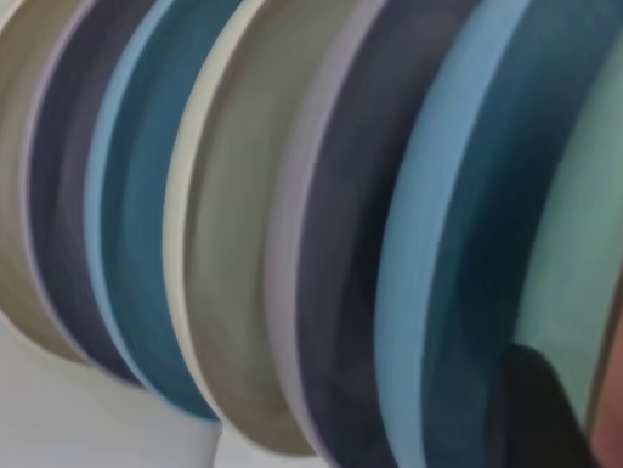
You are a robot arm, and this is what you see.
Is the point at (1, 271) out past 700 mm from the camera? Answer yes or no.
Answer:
No
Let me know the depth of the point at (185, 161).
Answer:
About 208 mm
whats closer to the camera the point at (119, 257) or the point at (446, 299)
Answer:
The point at (446, 299)
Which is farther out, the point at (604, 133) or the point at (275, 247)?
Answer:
The point at (275, 247)
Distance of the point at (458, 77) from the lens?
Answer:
About 171 mm
